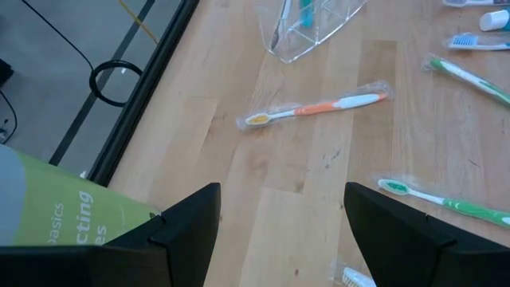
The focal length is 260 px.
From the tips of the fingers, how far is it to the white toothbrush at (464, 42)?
That's about 0.382 m.

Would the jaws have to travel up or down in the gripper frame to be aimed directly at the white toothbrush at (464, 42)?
Move up.

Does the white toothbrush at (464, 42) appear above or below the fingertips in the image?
The white toothbrush at (464, 42) appears above the fingertips in the image.

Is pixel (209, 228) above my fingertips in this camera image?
No.

